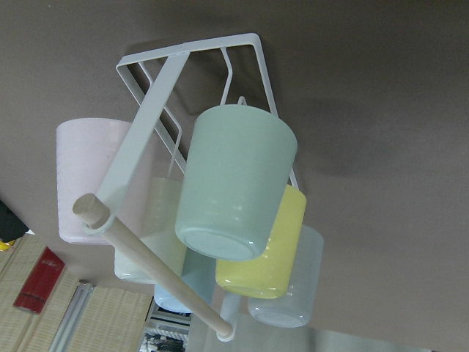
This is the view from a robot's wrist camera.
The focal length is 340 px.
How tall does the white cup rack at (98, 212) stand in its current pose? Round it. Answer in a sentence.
As it sits, the white cup rack at (98, 212) is 17 cm tall.

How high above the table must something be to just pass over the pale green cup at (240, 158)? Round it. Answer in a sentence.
Measured up from the table, the highest point of the pale green cup at (240, 158) is at 16 cm.

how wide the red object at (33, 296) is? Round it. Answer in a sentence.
The breadth of the red object at (33, 296) is about 5 cm.

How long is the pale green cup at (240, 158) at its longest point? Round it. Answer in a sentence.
In real life, the pale green cup at (240, 158) is about 10 cm long.

